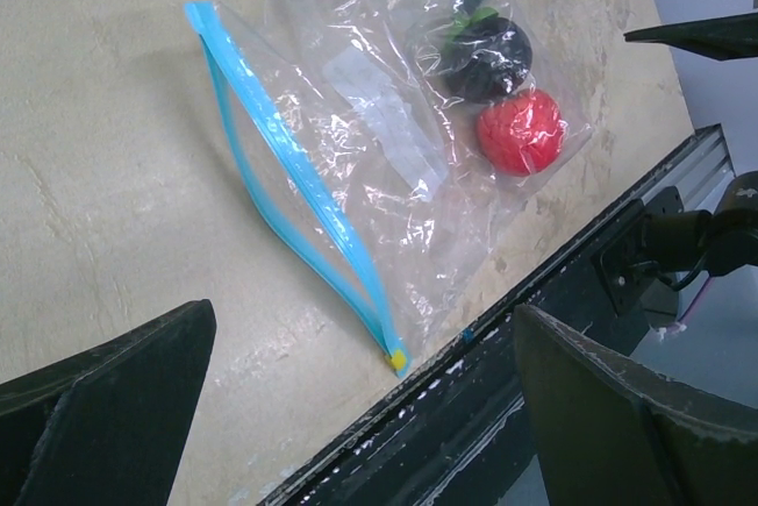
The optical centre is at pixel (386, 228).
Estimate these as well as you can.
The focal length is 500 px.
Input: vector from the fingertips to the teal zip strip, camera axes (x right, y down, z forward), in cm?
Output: (-6.8, -10.0, 9.4)
